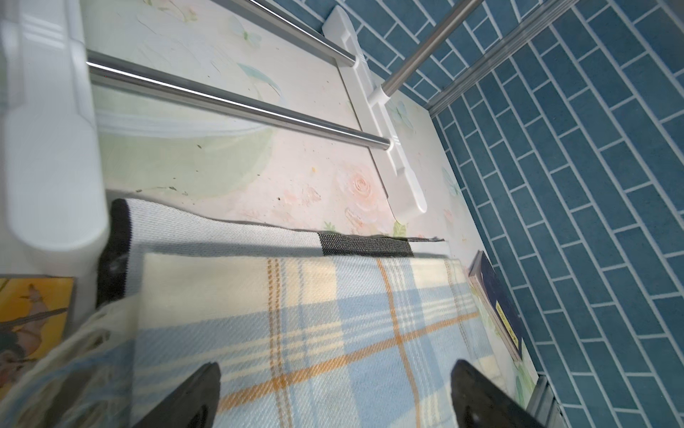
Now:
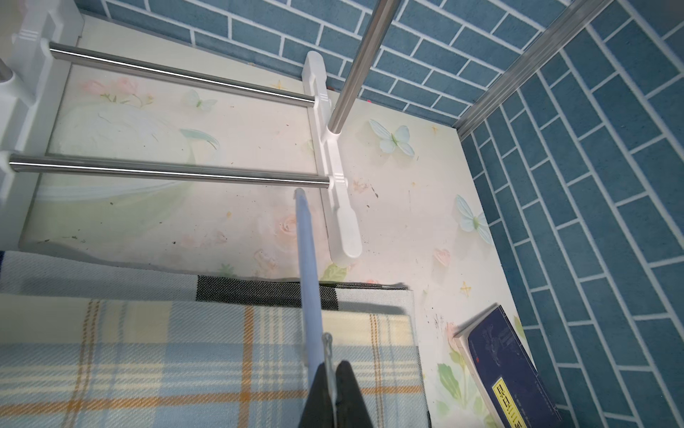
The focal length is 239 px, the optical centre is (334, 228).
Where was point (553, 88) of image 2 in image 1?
[504, 85]
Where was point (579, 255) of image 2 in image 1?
[526, 208]
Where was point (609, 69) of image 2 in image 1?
[544, 76]
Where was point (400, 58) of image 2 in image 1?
[406, 35]
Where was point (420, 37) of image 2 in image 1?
[427, 20]
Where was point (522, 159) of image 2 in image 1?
[482, 139]
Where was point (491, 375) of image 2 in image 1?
[493, 300]
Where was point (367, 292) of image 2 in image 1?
[425, 244]
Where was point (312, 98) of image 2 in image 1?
[353, 57]
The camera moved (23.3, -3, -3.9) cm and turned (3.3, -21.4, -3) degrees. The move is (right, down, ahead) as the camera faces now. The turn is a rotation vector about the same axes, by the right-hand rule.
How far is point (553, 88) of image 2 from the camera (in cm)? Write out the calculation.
In image 1: (504, 85)
Lens distortion: small, but non-square pixels can throw off triangulation
Depth ≈ 47.4 cm
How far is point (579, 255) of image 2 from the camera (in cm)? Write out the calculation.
In image 1: (526, 208)
Lens distortion: small
Without the rotation = (526, 208) rotated by (-3.3, 21.4, 3) degrees = (751, 234)
Parallax in x = 751 - 579 = 172 px
Pixels from centre = 751 - 334 = 417 px
Depth = (focal length × move right - pixels from centre × move ahead) / parallax = (239 × 23.3 - 417 × (-3.9)) / 172 = (5568.7 - (-1626.3)) / 172 = 7195 / 172 = 41.8 cm
